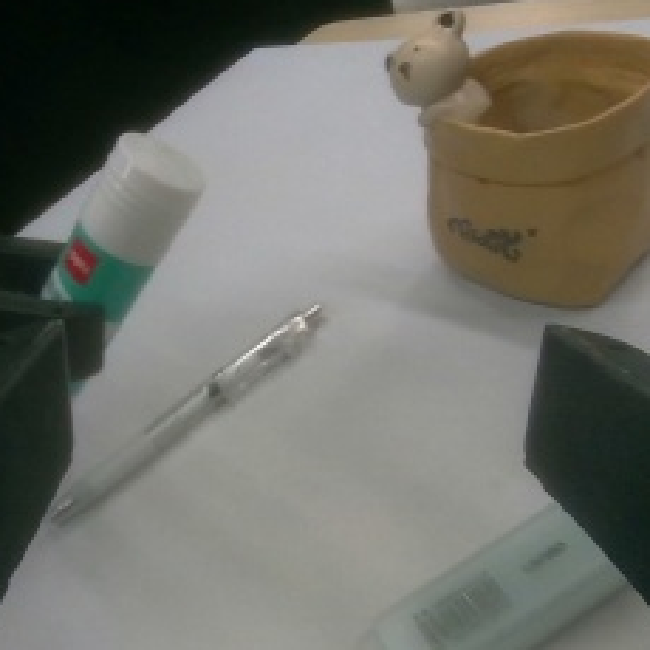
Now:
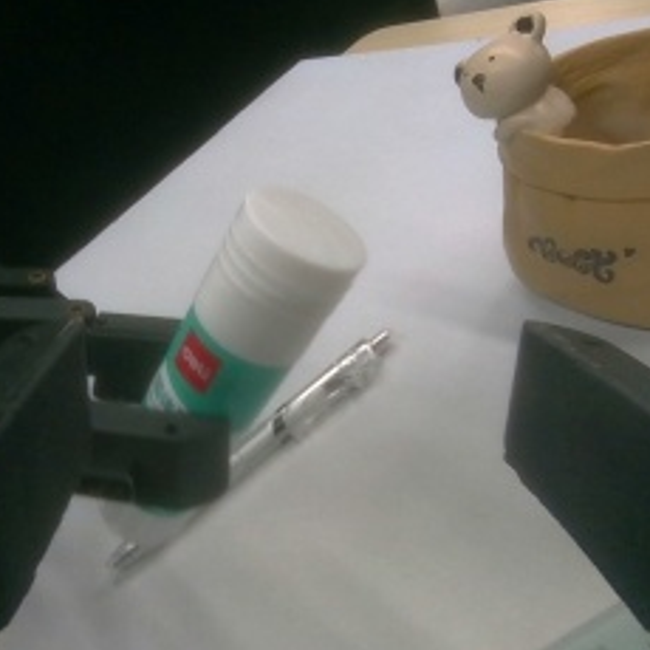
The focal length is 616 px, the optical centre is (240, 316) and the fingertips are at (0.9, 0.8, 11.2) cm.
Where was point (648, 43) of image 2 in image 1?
[557, 45]
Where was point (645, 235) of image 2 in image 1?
[546, 218]
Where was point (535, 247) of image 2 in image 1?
[453, 227]
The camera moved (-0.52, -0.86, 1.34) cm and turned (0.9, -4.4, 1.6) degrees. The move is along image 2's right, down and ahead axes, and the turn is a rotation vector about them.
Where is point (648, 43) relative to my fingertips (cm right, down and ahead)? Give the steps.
Same point in image 1: (557, 45)
Lens distortion: small
Without the rotation = (557, 45) rotated by (-0.9, 4.4, -1.6) degrees = (609, 35)
Parallax in x = 609 - 648 = -39 px
Pixels from centre = 609 - 240 = 369 px
Depth = (focal length * move right - pixels from centre * move ahead) / parallax = (616 * (-0.52) - 369 * 1.34) / (-39) = (-320.32 - 494.46) / (-39) = -814.78 / (-39) = 20.9 cm
Right of the camera: about 14.0 cm
Down from the camera: about -9.4 cm
Offset = (right, down, depth) - fingertips = (14.0, -9.4, 20.9) - (0.9, 0.8, 11.2) = (13.1, -10.2, 9.7) cm
Would closing now pinch that exact spot? no
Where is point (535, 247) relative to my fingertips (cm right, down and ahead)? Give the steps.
Same point in image 1: (453, 227)
Lens distortion: small
Without the rotation = (453, 227) rotated by (-0.9, 4.4, -1.6) degrees = (504, 228)
Parallax in x = 504 - 535 = -31 px
Pixels from centre = 504 - 240 = 264 px
Depth = (focal length * move right - pixels from centre * move ahead) / parallax = (616 * (-0.52) - 264 * 1.34) / (-31) = (-320.32 - 353.76) / (-31) = -674.08 / (-31) = 21.7 cm
Right of the camera = (x - centre x) * depth / focal length = (535 - 240) * 21.7 / 616 = 10.4 cm
Down from the camera = (y - centre y) * depth / focal length = (247 - 316) * 21.7 / 616 = -2.4 cm
Offset = (right, down, depth) - fingertips = (10.4, -2.4, 21.7) - (0.9, 0.8, 11.2) = (9.5, -3.2, 10.5) cm
Would closing now pinch that exact spot? no
